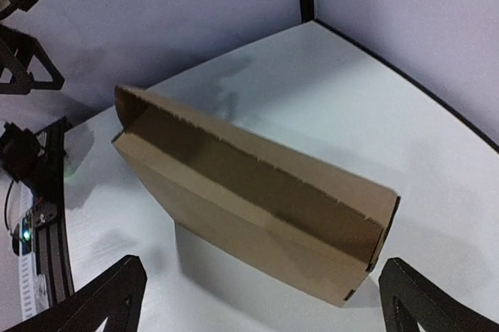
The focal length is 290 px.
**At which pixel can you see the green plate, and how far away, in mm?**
I don't see a green plate.

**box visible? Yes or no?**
yes

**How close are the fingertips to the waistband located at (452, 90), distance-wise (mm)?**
I can't find the waistband in this picture.

